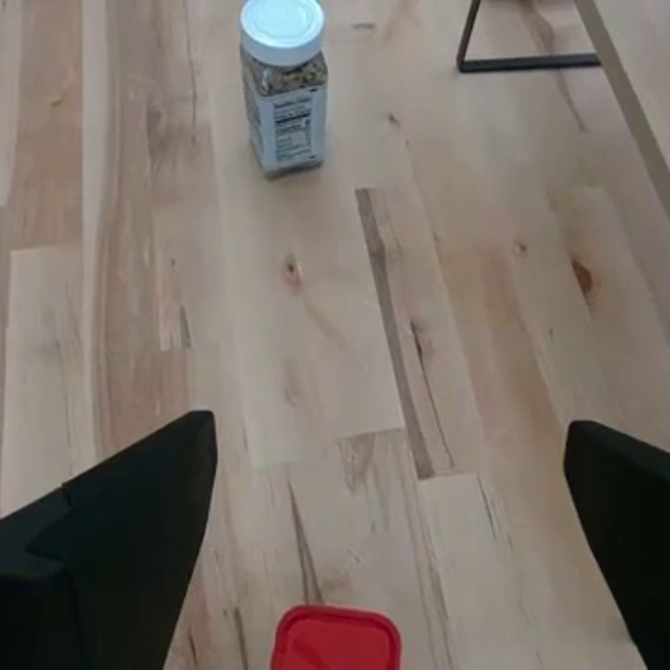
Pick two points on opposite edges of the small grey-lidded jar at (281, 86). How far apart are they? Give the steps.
Real span ≈ 4.7 cm
Edges: (245, 89), (326, 84)
Span in the image = √((326 − 245)² + (89 − 84)²) = 81 px
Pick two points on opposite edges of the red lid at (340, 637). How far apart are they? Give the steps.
Real span ≈ 4.6 cm
Edges: (276, 637), (399, 637)
Span in the image = 399 − 276 = 123 px
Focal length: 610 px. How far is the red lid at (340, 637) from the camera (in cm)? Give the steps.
Depth = focal length × real span / span in the image = 610 × 4.6 / 123 = 22.8 cm
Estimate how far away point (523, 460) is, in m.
0.34
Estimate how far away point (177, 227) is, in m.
0.39
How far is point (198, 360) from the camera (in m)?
0.35
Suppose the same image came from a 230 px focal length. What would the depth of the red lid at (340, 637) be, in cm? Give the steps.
Depth = focal length × real span / span in the image = 230 × 4.6 / 123 = 8.6 cm
